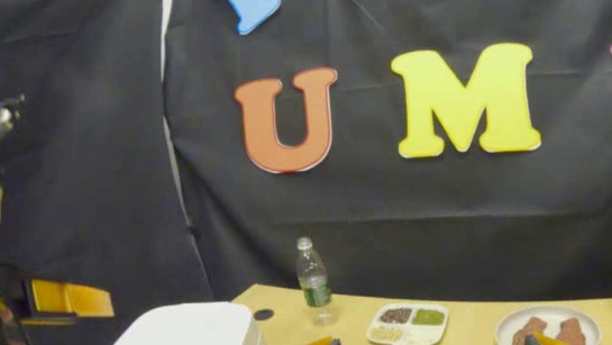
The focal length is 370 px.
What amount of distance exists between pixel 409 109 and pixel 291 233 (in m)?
0.509

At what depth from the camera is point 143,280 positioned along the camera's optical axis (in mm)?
1194

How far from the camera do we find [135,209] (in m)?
1.159

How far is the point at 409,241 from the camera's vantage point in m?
0.882

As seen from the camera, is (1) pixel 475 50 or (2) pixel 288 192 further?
(2) pixel 288 192

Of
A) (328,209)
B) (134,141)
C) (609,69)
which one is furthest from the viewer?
(134,141)

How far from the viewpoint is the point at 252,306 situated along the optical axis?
922mm

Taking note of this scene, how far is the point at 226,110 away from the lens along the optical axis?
3.459ft

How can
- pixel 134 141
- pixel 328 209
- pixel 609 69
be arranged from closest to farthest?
1. pixel 609 69
2. pixel 328 209
3. pixel 134 141

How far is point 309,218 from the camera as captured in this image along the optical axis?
3.301 ft

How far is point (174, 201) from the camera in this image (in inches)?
44.42

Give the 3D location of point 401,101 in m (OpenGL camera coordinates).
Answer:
(0.231, 0.205, -0.871)

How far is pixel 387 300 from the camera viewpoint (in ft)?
2.636

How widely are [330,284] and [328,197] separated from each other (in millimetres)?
290

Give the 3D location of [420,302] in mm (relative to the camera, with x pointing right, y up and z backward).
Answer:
(250, -341, -748)

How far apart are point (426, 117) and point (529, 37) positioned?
0.356 metres

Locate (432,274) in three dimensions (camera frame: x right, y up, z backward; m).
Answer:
(0.320, -0.302, -0.857)

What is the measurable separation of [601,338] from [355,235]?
67.1cm

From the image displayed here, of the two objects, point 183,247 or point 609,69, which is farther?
point 183,247

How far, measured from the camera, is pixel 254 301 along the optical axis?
946mm

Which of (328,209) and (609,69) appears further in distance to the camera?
(328,209)

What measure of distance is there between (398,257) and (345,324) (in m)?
0.263

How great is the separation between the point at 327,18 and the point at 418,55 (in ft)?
0.974
